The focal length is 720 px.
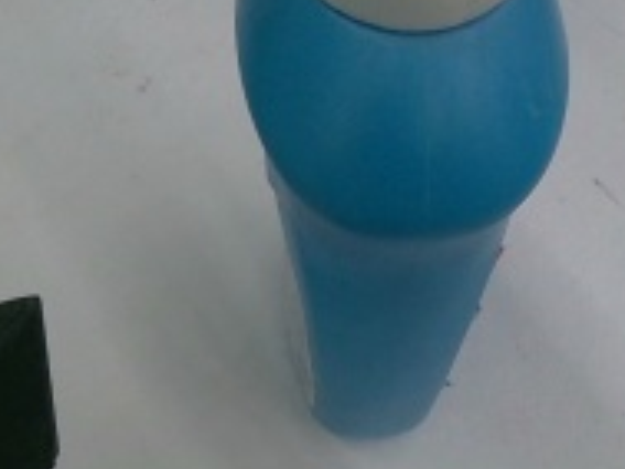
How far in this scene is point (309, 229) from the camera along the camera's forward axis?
116 millimetres

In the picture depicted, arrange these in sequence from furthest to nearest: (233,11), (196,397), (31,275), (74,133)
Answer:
(233,11), (74,133), (31,275), (196,397)

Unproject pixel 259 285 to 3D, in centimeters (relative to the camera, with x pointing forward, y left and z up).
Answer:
(26.9, 2.0, -1.9)

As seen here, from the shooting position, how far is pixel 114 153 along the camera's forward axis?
29.7cm

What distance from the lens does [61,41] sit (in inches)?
12.76

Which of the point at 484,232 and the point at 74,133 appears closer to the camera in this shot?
the point at 484,232

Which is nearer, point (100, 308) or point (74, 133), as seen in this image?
point (100, 308)

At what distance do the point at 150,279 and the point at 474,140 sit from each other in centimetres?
19.2

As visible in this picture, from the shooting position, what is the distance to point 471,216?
10.5cm

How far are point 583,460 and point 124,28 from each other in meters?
0.259

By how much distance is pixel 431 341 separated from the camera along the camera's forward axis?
154mm

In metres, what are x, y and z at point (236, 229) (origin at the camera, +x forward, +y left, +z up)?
(0.280, 0.029, 0.002)

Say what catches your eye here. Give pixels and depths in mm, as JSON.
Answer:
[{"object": "bottle", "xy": [395, 166], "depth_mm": 101}]

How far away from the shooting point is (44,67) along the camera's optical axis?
0.318 m

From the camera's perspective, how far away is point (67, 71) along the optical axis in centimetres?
31.7

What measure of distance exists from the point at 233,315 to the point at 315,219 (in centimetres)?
16.0

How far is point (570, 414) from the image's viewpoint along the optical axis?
9.61 inches

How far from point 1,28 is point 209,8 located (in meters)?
0.094
